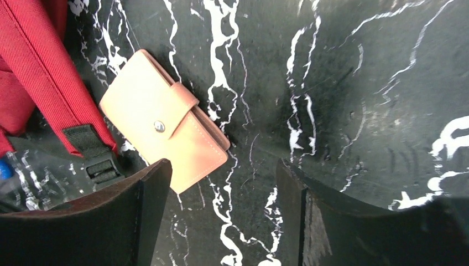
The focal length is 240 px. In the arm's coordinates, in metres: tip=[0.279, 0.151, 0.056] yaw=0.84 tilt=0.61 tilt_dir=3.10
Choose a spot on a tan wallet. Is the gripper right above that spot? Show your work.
Tan wallet: pixel (149, 103)
Going straight down, the gripper lands at: (247, 136)
Offset right in the picture ≈ -0.072 m
Offset up in the picture ≈ 0.024 m
Picture right, in the arm's axes = (cos(yaw), sin(yaw)) = (cos(0.84), sin(0.84)) = (0.667, 0.745)
Picture up, in the arm's axes = (-sin(yaw), cos(yaw)) = (-0.745, 0.667)
Move = offset right × picture right + offset up × picture up = -0.072 × (0.667, 0.745) + 0.024 × (-0.745, 0.667) = (-0.066, -0.038) m
Target = tip + move = (0.279, 0.151) + (-0.066, -0.038) = (0.213, 0.113) m
Length of the move = √((-0.066)² + (-0.038)²) = 0.076 m
Lined up (within 0.02 m)? 0.076 ≥ 0.02, so no
